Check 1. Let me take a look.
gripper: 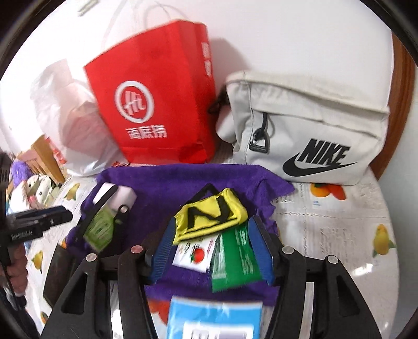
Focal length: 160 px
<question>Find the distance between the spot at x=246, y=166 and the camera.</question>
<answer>Its depth is about 26.3 cm.</answer>
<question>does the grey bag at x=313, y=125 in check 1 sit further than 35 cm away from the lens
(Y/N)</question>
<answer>N</answer>
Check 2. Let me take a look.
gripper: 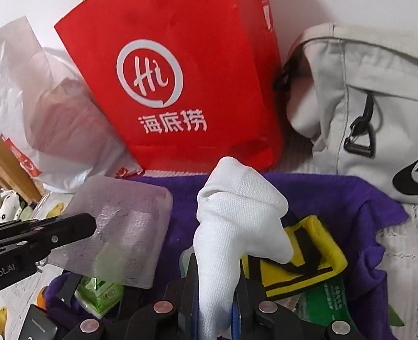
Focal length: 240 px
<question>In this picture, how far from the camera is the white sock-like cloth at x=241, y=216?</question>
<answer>Approximately 11.1 cm.</answer>
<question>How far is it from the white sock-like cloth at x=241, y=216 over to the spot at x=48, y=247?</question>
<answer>Best guess: 12.8 cm.</answer>
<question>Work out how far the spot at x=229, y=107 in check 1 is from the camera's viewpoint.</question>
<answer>I'd say 27.5 cm.</answer>
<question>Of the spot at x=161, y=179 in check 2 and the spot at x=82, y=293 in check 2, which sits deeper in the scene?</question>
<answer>My answer is the spot at x=161, y=179 in check 2.</answer>
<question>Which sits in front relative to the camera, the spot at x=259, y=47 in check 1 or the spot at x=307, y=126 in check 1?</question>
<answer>That would be the spot at x=307, y=126 in check 1.</answer>
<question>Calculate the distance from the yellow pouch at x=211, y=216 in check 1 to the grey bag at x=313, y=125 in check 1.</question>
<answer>About 19.7 cm, straight-line.</answer>
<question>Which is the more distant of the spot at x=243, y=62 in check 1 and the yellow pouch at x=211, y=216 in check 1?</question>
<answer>The spot at x=243, y=62 in check 1 is the farther one.</answer>
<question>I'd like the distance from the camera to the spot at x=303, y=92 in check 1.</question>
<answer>Roughly 18.0 cm.</answer>
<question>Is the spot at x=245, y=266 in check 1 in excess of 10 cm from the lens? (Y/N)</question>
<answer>Y</answer>
